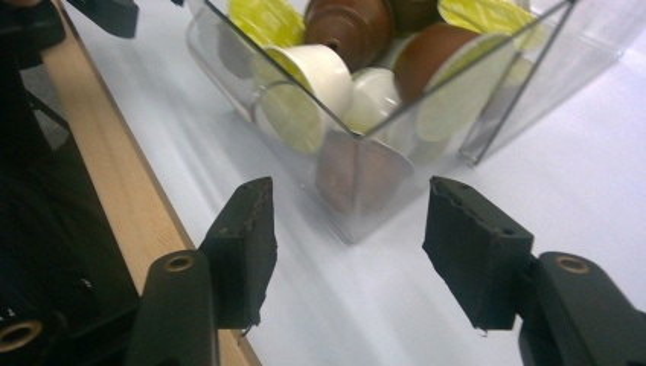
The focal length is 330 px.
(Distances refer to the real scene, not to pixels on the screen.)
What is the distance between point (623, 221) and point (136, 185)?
30.9 centimetres

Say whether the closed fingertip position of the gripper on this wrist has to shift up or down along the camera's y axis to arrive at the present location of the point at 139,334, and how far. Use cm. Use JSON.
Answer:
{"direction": "down", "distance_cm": 1.7}

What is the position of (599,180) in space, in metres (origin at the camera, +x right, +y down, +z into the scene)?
(0.176, -0.001, 0.209)

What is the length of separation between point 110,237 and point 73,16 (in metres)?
0.249

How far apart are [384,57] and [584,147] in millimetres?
153

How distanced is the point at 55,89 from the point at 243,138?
0.199 meters

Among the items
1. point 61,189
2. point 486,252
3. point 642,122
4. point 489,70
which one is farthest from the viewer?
point 61,189

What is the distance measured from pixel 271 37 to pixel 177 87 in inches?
5.06

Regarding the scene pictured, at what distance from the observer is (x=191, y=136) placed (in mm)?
236

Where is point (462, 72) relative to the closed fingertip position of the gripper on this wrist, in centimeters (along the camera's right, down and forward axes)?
(4.0, -4.5, 0.3)

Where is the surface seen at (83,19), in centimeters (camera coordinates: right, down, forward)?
(-23.8, -16.2, 32.7)

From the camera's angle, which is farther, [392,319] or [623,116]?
[623,116]

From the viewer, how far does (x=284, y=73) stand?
11.9 cm

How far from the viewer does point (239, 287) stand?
0.072 m

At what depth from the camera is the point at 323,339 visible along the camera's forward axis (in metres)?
0.161

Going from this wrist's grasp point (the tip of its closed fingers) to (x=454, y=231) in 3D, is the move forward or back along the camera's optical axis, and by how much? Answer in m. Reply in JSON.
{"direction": "back", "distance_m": 0.028}

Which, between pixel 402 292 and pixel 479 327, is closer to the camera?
pixel 479 327

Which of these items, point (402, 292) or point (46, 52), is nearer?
point (402, 292)

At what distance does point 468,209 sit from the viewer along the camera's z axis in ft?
0.264

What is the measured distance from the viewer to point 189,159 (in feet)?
0.738

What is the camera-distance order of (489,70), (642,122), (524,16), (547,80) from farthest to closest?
(642,122), (547,80), (524,16), (489,70)

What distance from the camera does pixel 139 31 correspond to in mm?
312

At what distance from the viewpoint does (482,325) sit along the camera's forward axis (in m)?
0.076

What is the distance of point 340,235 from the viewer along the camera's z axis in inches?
7.53

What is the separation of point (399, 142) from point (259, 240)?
0.068m

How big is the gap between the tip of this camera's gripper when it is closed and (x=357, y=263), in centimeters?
8.0

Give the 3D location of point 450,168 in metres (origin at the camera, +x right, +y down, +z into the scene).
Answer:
(0.083, -0.009, 0.215)
